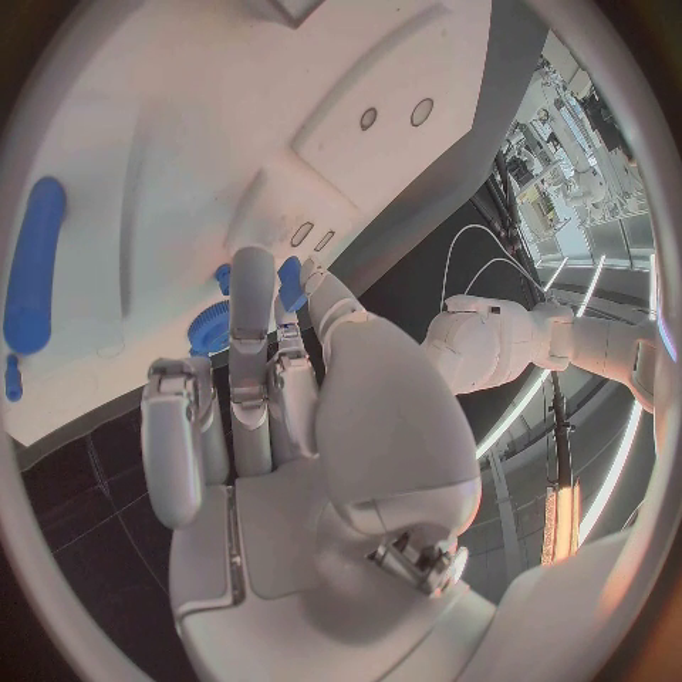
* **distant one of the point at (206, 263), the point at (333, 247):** point at (333, 247)
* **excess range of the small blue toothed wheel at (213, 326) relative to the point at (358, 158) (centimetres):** 4
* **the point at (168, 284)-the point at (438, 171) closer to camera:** point at (168, 284)
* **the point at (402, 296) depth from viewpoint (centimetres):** 64
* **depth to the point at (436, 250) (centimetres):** 57
